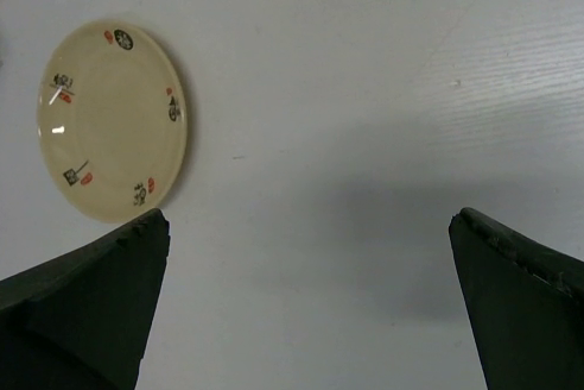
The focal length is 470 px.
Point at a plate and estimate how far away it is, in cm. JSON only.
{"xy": [112, 109], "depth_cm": 35.9}
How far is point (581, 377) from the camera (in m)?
0.077
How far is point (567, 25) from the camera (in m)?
0.235
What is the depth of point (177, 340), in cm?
35.3
